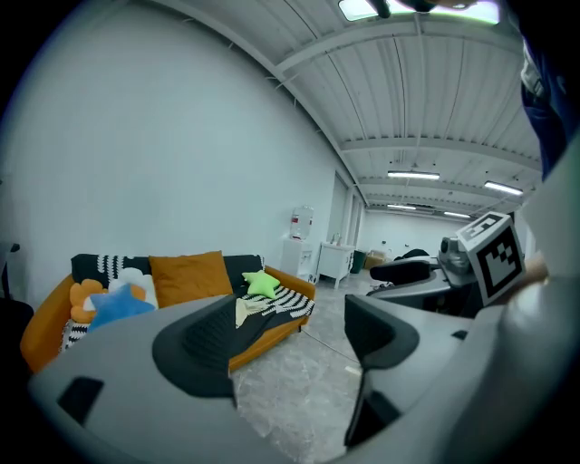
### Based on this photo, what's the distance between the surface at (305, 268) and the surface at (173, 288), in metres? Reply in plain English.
A string stretched from the surface at (305, 268) to the surface at (173, 288) would measure 1.399 metres.

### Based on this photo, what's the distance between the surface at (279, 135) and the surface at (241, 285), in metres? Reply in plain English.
A string stretched from the surface at (279, 135) to the surface at (241, 285) would measure 1.655 metres.

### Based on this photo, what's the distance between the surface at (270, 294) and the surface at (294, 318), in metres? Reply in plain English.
A string stretched from the surface at (270, 294) to the surface at (294, 318) would measure 0.269 metres.

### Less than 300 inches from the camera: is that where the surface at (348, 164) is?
yes

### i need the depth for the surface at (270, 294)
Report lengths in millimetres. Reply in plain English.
Relative to the camera, the surface at (270, 294) sits at a depth of 1023 millimetres.

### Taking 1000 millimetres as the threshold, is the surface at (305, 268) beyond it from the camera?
yes

